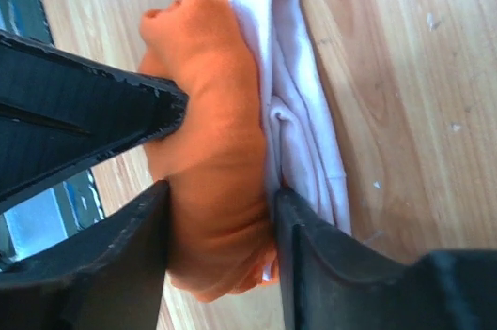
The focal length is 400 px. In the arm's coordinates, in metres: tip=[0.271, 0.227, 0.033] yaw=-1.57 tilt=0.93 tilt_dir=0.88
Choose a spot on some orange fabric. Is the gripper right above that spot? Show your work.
Orange fabric: pixel (209, 157)
Spot straight below the gripper: (223, 192)
Offset right in the picture ~ 0.008 m, ignoring height (the point only appears left of the landing spot because of the viewpoint)
Offset up in the picture ~ 0.019 m
Picture right, in the arm's axes = (cos(yaw), sin(yaw)) = (cos(-1.57), sin(-1.57)) = (0.001, -1.000)
Picture up, in the arm's axes = (-sin(yaw), cos(yaw)) = (1.000, 0.001)
Move = offset right * picture right + offset up * picture up = 0.008 * (0.001, -1.000) + 0.019 * (1.000, 0.001) = (0.019, -0.008) m
New position = tip + move = (0.271, 0.227) + (0.019, -0.008) = (0.290, 0.219) m
Distance to move = sqrt(0.019**2 + (-0.008)**2) = 0.021 m
Lined up (within 0.02 m)? 0.021 >= 0.02, so no
